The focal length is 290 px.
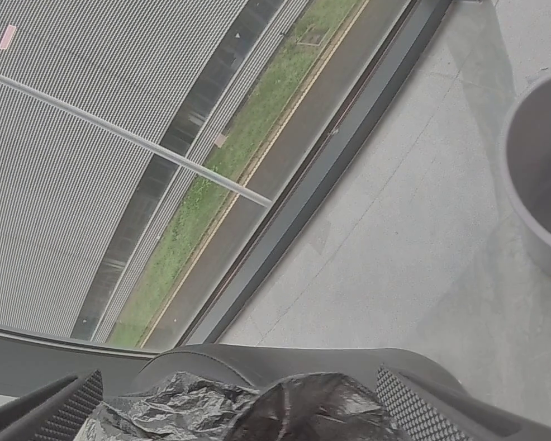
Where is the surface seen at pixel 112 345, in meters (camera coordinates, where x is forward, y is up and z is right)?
(0.755, -0.383, -0.488)

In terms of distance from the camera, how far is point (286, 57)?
1.943ft

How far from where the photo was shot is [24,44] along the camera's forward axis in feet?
1.10

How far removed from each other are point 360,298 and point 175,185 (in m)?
0.47

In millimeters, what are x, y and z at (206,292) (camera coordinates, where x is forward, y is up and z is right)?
(832, -215, -202)

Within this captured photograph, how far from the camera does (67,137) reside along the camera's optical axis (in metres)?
0.45

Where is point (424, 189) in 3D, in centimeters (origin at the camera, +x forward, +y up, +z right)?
(57.5, 6.5, 30.9)

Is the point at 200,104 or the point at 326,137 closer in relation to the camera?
the point at 200,104

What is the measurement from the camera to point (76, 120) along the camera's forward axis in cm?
44.5

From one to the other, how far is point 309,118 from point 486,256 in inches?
19.30

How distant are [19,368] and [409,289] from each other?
93.5 cm

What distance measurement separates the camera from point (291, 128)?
0.69 m

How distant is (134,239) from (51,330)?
384 mm

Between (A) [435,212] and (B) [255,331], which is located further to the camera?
(B) [255,331]

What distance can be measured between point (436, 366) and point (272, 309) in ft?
1.40

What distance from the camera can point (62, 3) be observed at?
336mm

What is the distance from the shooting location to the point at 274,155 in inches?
27.94

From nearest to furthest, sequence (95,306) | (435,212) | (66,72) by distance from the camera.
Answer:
(66,72)
(435,212)
(95,306)

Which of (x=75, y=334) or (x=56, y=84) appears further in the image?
(x=75, y=334)

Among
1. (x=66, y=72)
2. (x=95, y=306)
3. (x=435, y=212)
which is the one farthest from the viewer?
(x=95, y=306)

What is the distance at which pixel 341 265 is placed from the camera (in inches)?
25.78

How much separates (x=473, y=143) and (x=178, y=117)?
0.59 metres

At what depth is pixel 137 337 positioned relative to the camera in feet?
2.58
